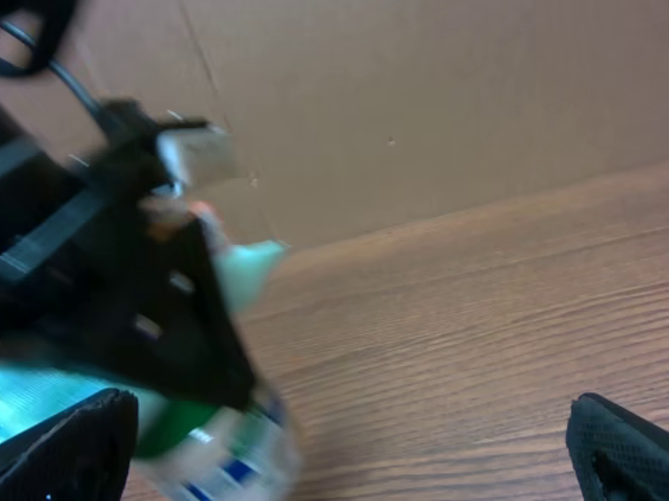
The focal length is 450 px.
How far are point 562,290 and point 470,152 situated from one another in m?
0.243

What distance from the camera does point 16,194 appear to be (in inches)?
5.26

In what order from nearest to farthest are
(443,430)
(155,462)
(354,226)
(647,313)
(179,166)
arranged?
1. (155,462)
2. (179,166)
3. (443,430)
4. (647,313)
5. (354,226)

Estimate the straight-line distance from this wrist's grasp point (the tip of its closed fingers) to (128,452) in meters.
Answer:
0.047

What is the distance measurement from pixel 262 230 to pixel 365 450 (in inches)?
15.71

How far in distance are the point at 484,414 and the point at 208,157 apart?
0.244 metres

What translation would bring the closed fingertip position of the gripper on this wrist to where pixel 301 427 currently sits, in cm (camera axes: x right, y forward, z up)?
(-2.9, 25.4, -10.2)

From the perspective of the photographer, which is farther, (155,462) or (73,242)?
(155,462)

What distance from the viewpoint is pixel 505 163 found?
1.893ft

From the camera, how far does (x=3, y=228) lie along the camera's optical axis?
13.1cm

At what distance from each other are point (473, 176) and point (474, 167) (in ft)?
0.037

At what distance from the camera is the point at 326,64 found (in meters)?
0.544

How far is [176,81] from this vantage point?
22.42 inches

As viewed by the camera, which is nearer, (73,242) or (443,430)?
(73,242)

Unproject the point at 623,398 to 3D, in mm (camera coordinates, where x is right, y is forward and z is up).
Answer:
(187, 283, -96)

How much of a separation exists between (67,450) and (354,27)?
21.21 inches

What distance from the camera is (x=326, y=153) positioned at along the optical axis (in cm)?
59.4

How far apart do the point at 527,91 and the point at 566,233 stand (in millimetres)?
184

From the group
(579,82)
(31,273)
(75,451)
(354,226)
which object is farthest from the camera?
(354,226)

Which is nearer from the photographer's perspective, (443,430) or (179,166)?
(179,166)

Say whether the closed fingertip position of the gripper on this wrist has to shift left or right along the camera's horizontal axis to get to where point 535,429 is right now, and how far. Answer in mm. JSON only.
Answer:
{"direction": "right", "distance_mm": 126}

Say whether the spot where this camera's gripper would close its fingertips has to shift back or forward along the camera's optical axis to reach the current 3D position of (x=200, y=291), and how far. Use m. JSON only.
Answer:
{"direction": "forward", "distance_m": 0.075}

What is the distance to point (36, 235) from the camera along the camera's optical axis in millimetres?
134

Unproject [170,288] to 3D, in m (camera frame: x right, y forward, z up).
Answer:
(-0.056, 0.156, -0.013)

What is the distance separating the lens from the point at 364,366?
15.37 inches

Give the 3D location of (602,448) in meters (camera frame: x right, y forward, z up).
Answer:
(0.049, 0.080, -0.036)

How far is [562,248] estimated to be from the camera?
455 millimetres
